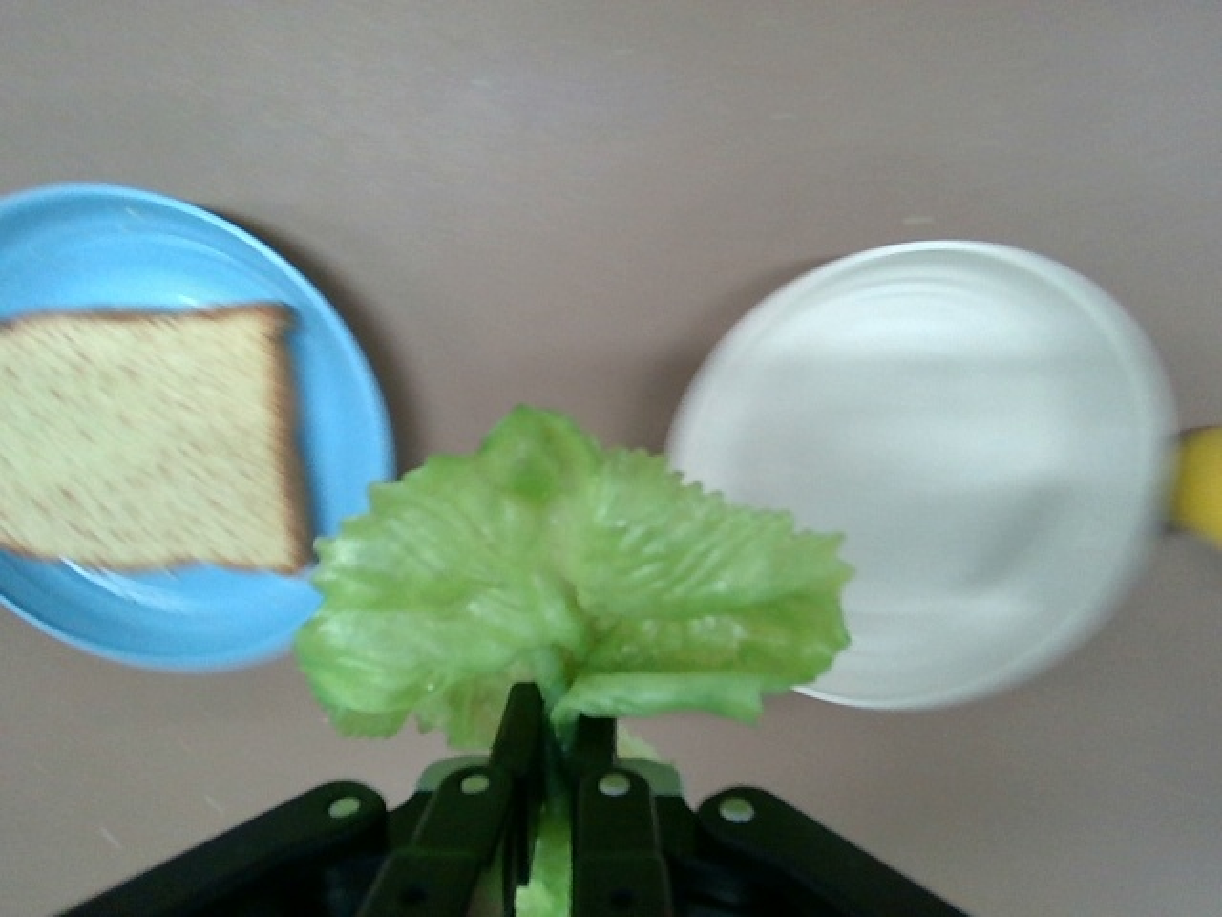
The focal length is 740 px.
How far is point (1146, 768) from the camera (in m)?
0.385
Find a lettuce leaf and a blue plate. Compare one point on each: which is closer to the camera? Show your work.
Lettuce leaf: pixel (548, 558), depth ≈ 14.2 cm
Blue plate: pixel (83, 247), depth ≈ 29.4 cm
Comparison: 14.2 < 29.4
Closer to the camera: lettuce leaf
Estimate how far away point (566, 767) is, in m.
0.133
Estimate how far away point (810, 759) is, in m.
0.384
